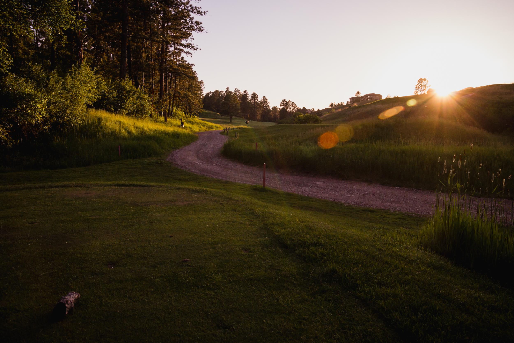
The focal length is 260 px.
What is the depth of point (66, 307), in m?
2.582
